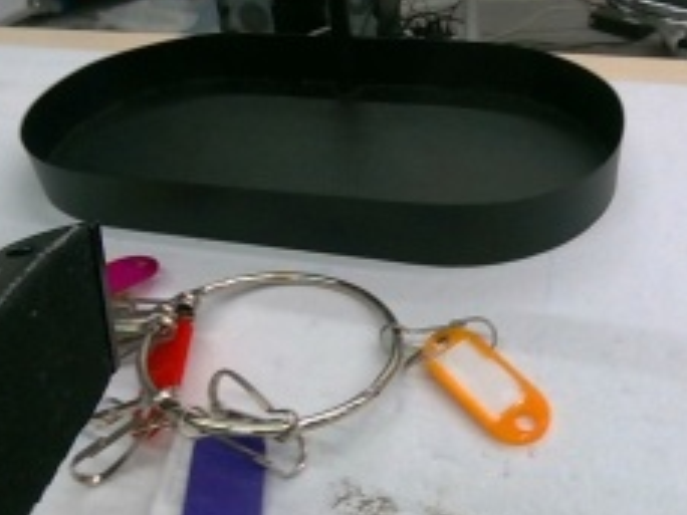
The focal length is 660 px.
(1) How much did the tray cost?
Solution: I can't tell its price from the photo.
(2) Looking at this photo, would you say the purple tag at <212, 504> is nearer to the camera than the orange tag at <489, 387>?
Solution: yes
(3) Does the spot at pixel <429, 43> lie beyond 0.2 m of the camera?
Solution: yes
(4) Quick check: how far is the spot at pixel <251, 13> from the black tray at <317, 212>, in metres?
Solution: 1.514
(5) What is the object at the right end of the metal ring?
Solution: An orange plastic key tag
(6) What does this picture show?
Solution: A metal ring with several colourful tags clipped to it lies on a white surface in front of a black tray with rounded ends, with part of a dark gripper at the left edge.
